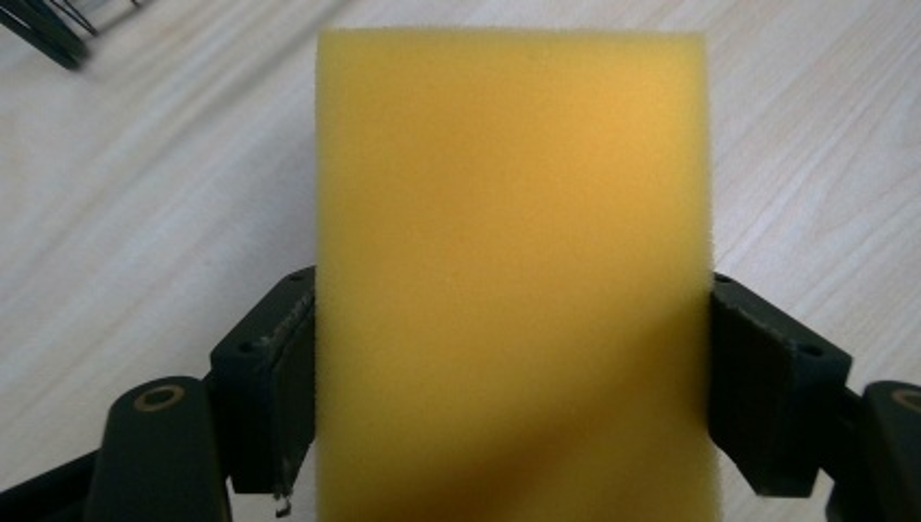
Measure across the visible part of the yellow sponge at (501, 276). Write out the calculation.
True size: about 6.6 cm
Endpoints: (318, 276), (709, 276)
Apparent size = 709 - 318 = 391 px
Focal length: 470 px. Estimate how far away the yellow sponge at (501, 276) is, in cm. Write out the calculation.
Distance = focal length * true size / apparent size = 470 * 6.6 / 391 = 7.9 cm
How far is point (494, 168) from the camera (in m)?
0.08
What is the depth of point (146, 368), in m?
0.13
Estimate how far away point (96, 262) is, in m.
0.13
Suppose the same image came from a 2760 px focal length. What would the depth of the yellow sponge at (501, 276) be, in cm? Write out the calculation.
Distance = focal length * true size / apparent size = 2760 * 6.6 / 391 = 46.6 cm
